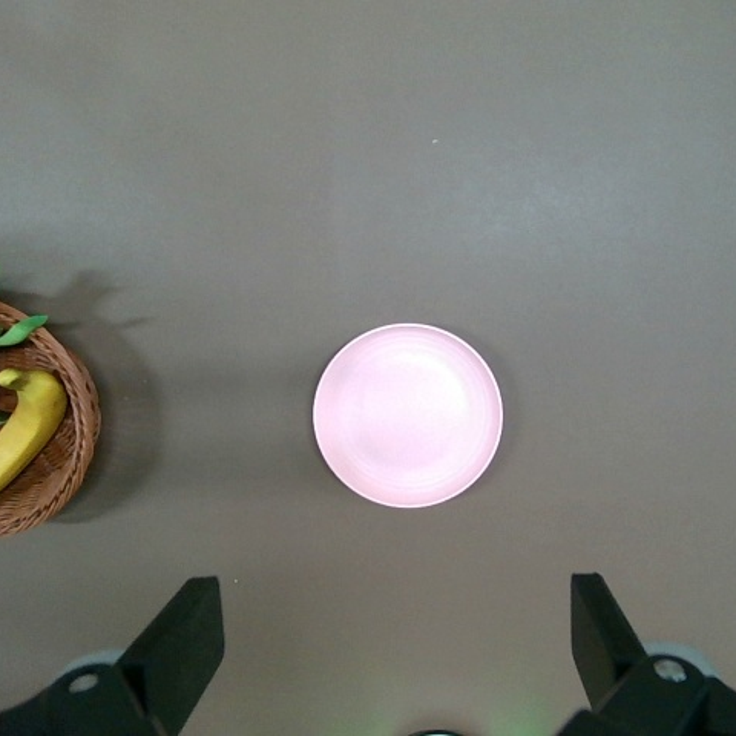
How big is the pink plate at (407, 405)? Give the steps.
True span ≈ 19.6 cm
Opposite edges: (341, 349), (473, 480)
Span in the image = √((473 − 341)² + (480 − 349)²) = 186 px
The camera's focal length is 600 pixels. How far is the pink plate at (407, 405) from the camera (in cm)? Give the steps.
Depth = focal length × true span ÷ span in the image = 600 × 19.6 ÷ 186 = 63.2 cm
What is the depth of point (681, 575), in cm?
67.4
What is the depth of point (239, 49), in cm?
58.5
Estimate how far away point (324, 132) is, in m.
0.60
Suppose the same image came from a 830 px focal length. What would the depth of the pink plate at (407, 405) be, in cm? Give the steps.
Depth = focal length × true span ÷ span in the image = 830 × 19.6 ÷ 186 = 87.5 cm
